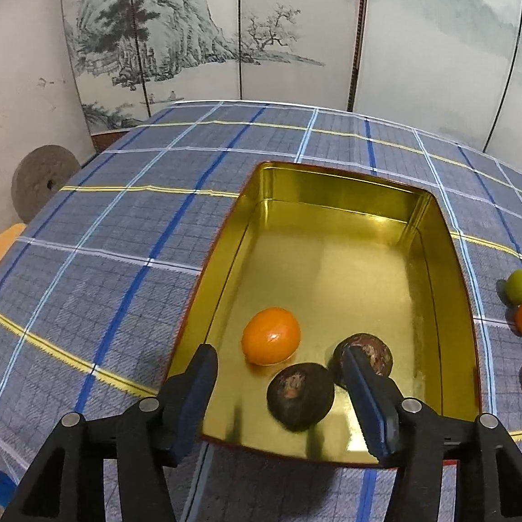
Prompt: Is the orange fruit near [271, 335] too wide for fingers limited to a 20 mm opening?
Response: yes

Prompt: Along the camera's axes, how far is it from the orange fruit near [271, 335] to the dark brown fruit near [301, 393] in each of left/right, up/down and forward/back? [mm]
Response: right: 17, down: 30, back: 18

